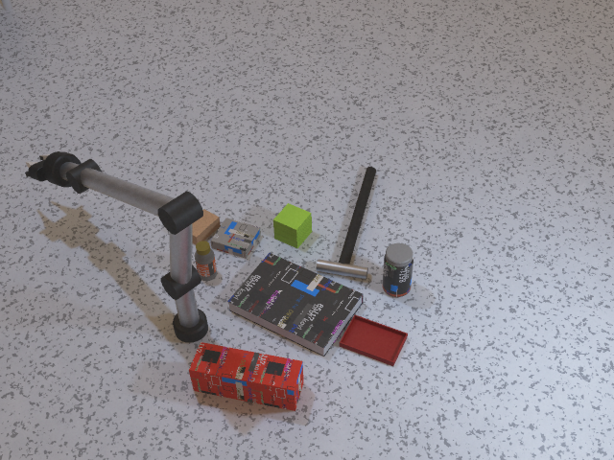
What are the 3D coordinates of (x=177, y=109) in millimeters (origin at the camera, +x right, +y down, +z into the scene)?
(-348, -325, 2202)

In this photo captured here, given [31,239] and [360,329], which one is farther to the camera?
[31,239]

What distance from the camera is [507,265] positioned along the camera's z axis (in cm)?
178.3

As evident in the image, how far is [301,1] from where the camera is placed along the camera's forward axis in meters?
2.569

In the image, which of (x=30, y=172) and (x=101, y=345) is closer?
(x=101, y=345)

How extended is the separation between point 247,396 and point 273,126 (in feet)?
2.733

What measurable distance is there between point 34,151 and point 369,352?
3.440 ft

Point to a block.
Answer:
(293, 225)

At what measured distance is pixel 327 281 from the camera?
1.728m

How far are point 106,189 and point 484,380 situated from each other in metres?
0.822

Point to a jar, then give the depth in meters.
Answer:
[397,269], 1.661 meters

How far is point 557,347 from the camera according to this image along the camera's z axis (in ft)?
5.349

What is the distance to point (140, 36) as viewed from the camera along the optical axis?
8.053 feet

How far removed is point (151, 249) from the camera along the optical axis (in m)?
1.847

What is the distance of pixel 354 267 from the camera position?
69.16 inches

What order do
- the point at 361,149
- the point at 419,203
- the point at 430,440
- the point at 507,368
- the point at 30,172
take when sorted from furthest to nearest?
the point at 361,149 → the point at 419,203 → the point at 30,172 → the point at 507,368 → the point at 430,440

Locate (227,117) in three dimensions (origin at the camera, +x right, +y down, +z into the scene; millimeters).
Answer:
(-211, -300, 2173)

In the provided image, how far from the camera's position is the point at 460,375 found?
5.221 feet

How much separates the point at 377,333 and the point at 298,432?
0.272 meters
